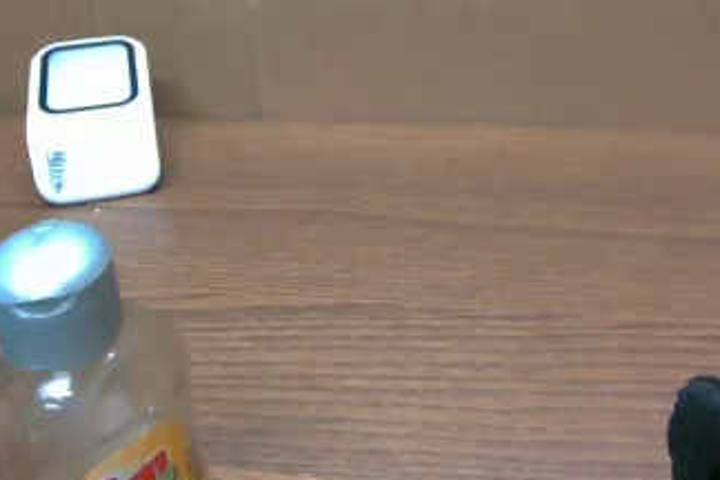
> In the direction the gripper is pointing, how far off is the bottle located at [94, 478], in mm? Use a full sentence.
For the fingertips to be even with the bottle located at [94, 478], the arm must advance 58 mm.
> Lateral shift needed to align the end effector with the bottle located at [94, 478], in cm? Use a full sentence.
Measured left/right from the fingertips, the bottle located at [94, 478] sits 5.9 cm to the left.
